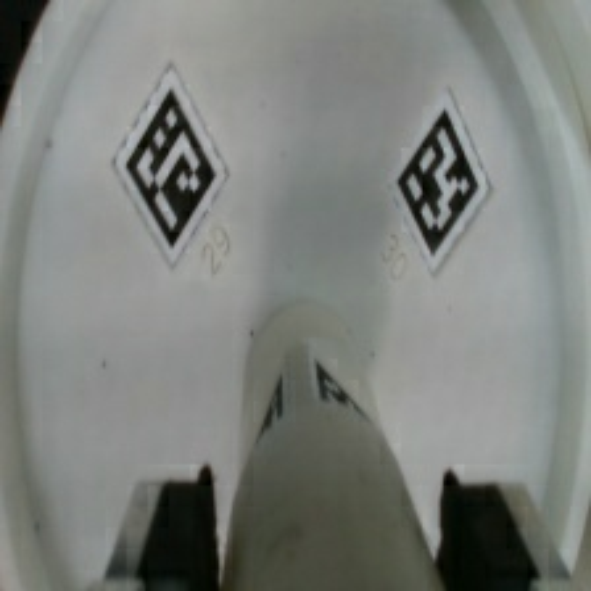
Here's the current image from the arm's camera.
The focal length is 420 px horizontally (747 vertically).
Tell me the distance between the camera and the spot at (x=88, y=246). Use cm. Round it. 14 cm
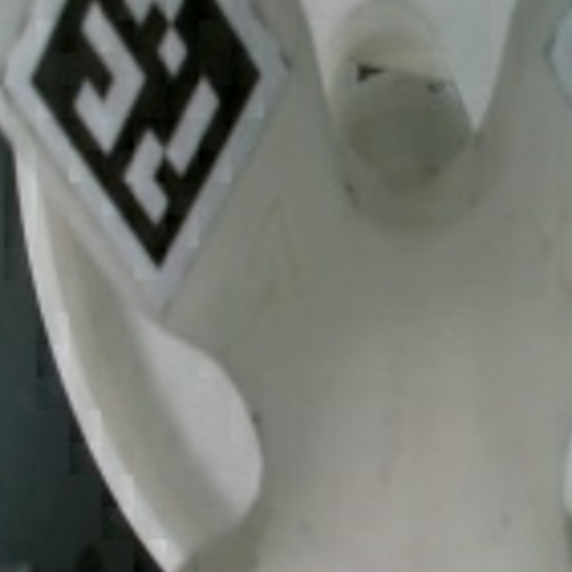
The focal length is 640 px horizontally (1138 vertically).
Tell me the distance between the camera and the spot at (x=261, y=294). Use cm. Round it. 8 cm
